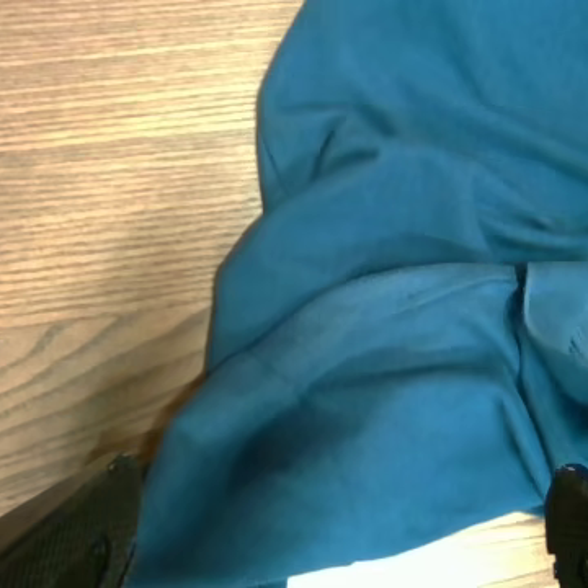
Along the tool's pointing axis, how far past the tip is the blue fabric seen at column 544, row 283, in cm? Reply in plain English.
=> The forward offset of the blue fabric from the gripper's fingertips along the approach axis is 17.7cm.
Which side of the fingers is the blue fabric on, and how far over, in cm? Reply in plain English.
=> To line the gripper up with the blue fabric, it needs to move 10.1cm right.
